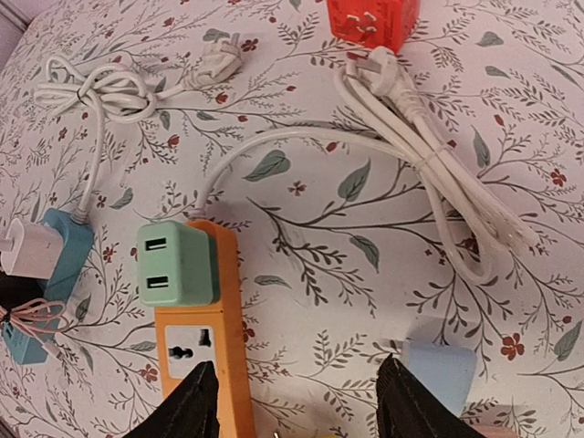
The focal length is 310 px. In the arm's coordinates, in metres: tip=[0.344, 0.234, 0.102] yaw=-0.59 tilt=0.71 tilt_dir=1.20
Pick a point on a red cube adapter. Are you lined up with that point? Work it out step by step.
Red cube adapter: pixel (371, 23)
Going straight down, the gripper lands at: (325, 338)
Error right in the image ≈ 0.051 m
Error up in the image ≈ 0.213 m
Image right, in the arm's axes = (cos(yaw), sin(yaw)) = (cos(-0.59), sin(-0.59)) = (0.831, -0.556)
Image up, in the arm's axes = (-sin(yaw), cos(yaw)) = (0.556, 0.831)
Move = error right × image right + error up × image up = 0.051 × (0.831, -0.556) + 0.213 × (0.556, 0.831) = (0.161, 0.149) m
Target = tip + move = (0.344, 0.234) + (0.161, 0.149) = (0.505, 0.383) m
Distance to move = √(0.161² + 0.149²) = 0.219 m
Lined up (within 0.02 m)? 0.219 ≥ 0.02, so no
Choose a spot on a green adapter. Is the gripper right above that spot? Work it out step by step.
Green adapter: pixel (177, 253)
Going straight down, the gripper lands at: (325, 338)
Error right in the image ≈ -0.057 m
Error up in the image ≈ 0.046 m
Image right, in the arm's axes = (cos(yaw), sin(yaw)) = (cos(-0.59), sin(-0.59)) = (0.831, -0.556)
Image up, in the arm's axes = (-sin(yaw), cos(yaw)) = (0.556, 0.831)
Move = error right × image right + error up × image up = -0.057 × (0.831, -0.556) + 0.046 × (0.556, 0.831) = (-0.022, 0.070) m
Target = tip + move = (0.344, 0.234) + (-0.022, 0.070) = (0.322, 0.304) m
Distance to move = √((-0.022)² + 0.070²) = 0.073 m
Lined up (within 0.02 m)? 0.073 ≥ 0.02, so no
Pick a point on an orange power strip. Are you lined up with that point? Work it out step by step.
Orange power strip: pixel (222, 315)
Going straight down, the gripper lands at: (325, 338)
Error right in the image ≈ -0.054 m
Error up in the image ≈ 0.017 m
Image right, in the arm's axes = (cos(yaw), sin(yaw)) = (cos(-0.59), sin(-0.59)) = (0.831, -0.556)
Image up, in the arm's axes = (-sin(yaw), cos(yaw)) = (0.556, 0.831)
Move = error right × image right + error up × image up = -0.054 × (0.831, -0.556) + 0.017 × (0.556, 0.831) = (-0.035, 0.044) m
Target = tip + move = (0.344, 0.234) + (-0.035, 0.044) = (0.309, 0.278) m
Distance to move = √((-0.035)² + 0.044²) = 0.056 m
Lined up (within 0.02 m)? 0.056 ≥ 0.02, so no
